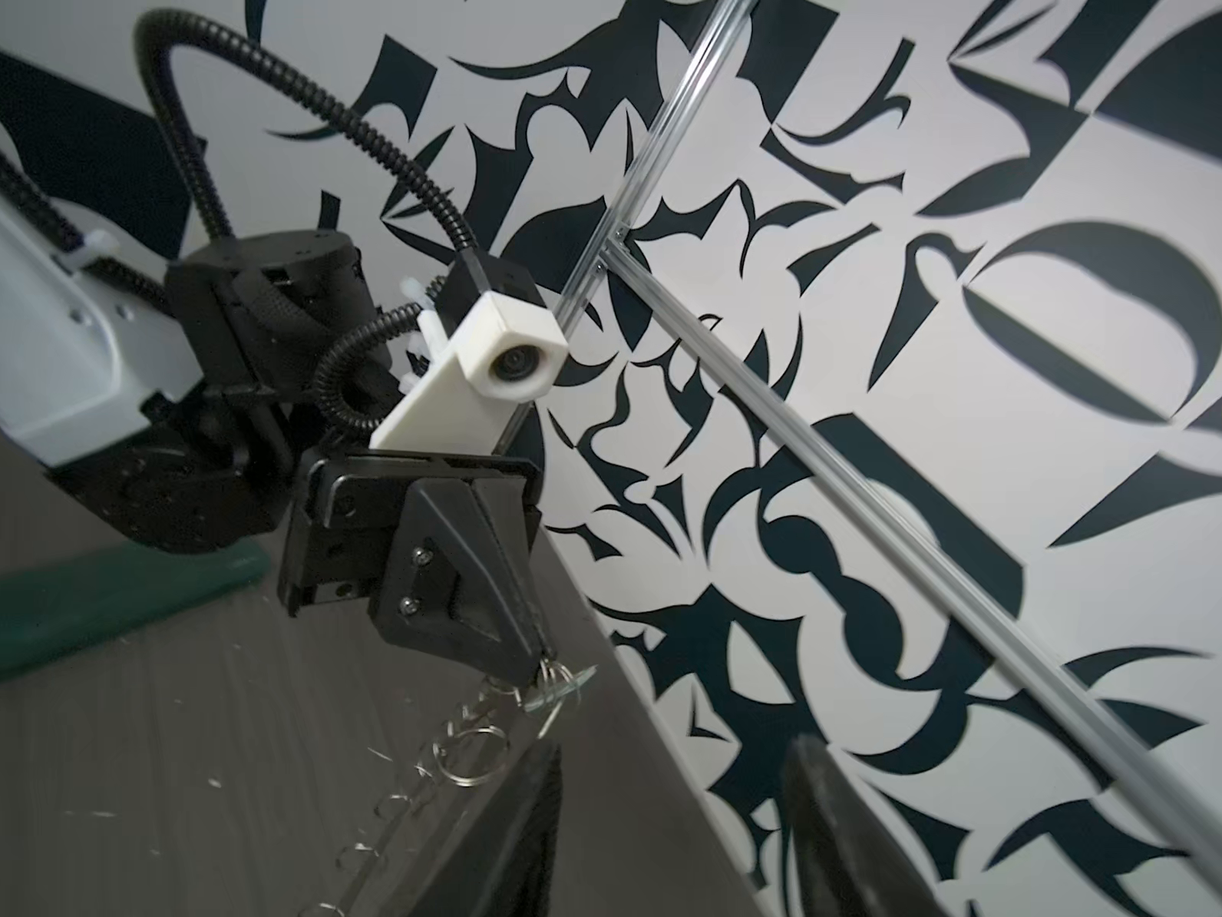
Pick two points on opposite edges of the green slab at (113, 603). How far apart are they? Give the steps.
Actual size ≈ 7.3 cm
Edge pixels: (95, 553), (124, 631)
Size in the image = √((124 − 95)² + (631 − 553)²) = 83 px
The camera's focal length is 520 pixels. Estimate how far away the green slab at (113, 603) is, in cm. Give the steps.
Distance = focal length × actual size / size in the image = 520 × 7.3 / 83 = 45.7 cm
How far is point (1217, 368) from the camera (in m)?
0.43
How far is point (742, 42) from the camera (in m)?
0.72
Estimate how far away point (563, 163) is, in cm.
73.7
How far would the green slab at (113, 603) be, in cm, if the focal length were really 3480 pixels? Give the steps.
Distance = focal length × actual size / size in the image = 3480 × 7.3 / 83 = 306.1 cm
